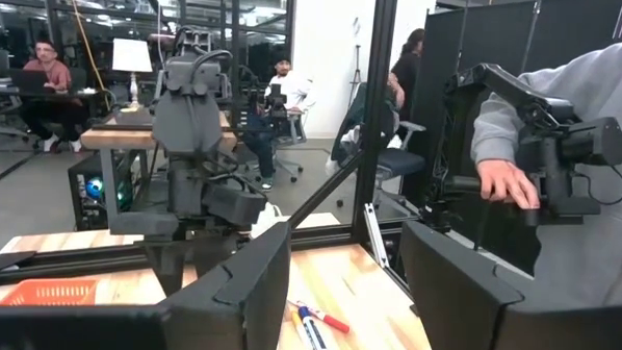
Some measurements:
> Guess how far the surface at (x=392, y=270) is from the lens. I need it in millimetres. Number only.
720
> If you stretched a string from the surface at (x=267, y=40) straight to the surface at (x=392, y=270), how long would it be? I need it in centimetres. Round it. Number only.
419
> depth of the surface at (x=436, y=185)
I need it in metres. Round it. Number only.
0.87
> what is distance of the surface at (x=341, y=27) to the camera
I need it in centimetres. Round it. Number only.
439
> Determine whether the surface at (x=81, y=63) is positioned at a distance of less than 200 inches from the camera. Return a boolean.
true
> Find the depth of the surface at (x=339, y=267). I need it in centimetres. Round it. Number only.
73
